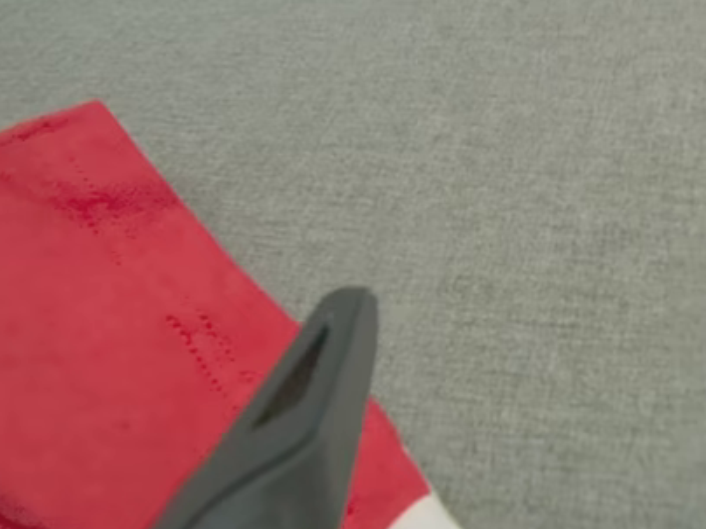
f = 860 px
**Question:** What's the depth to the surface at (240,292)?
A) 57.2 cm B) 18.1 cm C) 101.7 cm D) 32.2 cm
**Answer:** B)

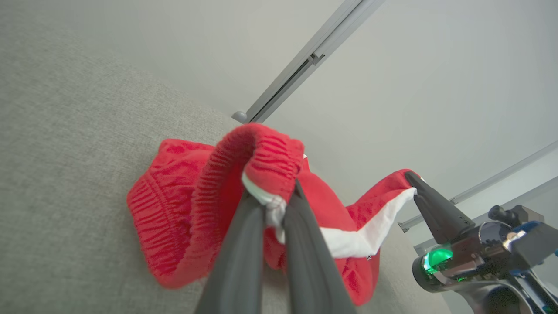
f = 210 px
**Question:** What's the depth to the surface at (487,236)?
A) 59.4 cm B) 18.9 cm C) 33.5 cm
**Answer:** B)

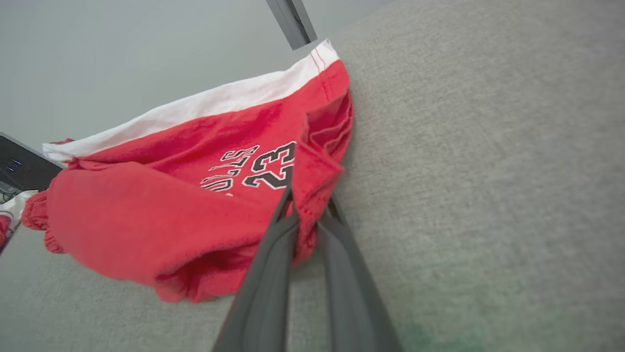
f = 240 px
**Question:** What's the depth to the surface at (358,228)?
A) 16.9 cm B) 6.5 cm C) 27.1 cm D) 10.5 cm
**Answer:** D)

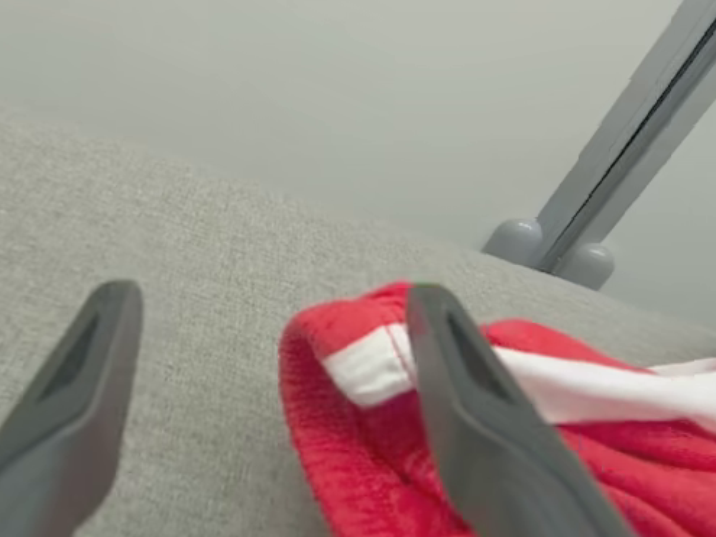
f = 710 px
**Question:** What's the depth to the surface at (635,171)?
A) 34.7 cm B) 103.2 cm C) 20.1 cm D) 59.8 cm
**Answer:** D)

